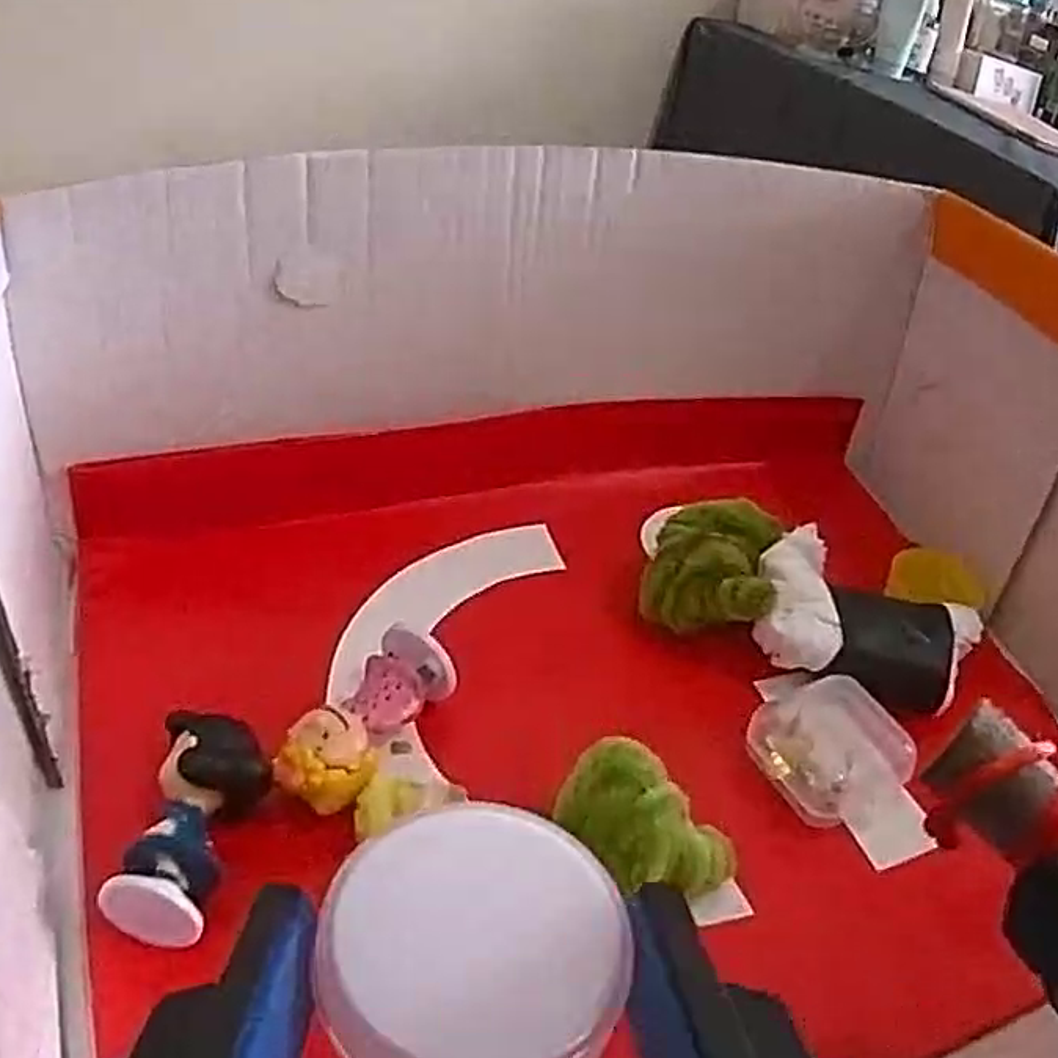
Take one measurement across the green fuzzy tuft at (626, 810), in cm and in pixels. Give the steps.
Physical span ≈ 3.7 cm
Endpoints: (579, 761), (705, 890)
Apparent span = √((705 − 579)² + (890 − 761)²) = 180 px
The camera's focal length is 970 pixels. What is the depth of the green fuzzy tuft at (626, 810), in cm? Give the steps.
Depth = focal length × physical span / apparent span = 970 × 3.7 / 180 = 19.9 cm
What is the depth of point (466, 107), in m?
1.113
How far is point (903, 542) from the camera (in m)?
0.294
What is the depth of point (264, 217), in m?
0.220
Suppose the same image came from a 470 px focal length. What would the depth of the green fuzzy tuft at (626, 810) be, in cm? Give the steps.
Depth = focal length × physical span / apparent span = 470 × 3.7 / 180 = 9.7 cm
